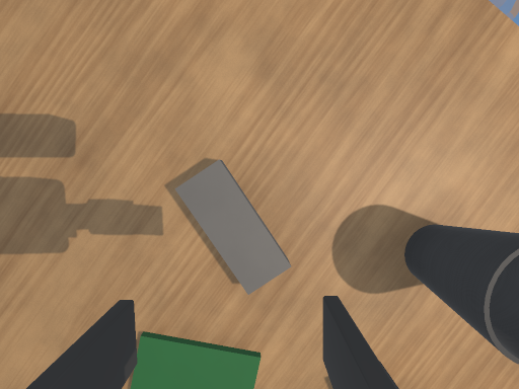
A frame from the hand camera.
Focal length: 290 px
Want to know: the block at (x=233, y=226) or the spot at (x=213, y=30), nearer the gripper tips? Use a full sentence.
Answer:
The hand is nearer to either the block at (x=233, y=226) or the spot at (x=213, y=30), and that one is the block at (x=233, y=226).
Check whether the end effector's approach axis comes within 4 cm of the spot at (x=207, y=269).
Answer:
no
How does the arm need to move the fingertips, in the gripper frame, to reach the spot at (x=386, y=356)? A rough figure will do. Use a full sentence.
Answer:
Measured from the fingertips in the gripper frame, the spot at (x=386, y=356) lies 13 cm right, 12 cm down and 16 cm forward.
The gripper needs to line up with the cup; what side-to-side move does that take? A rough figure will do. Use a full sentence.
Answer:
The off-center distance of the cup from the gripper centerline is 14 cm right.
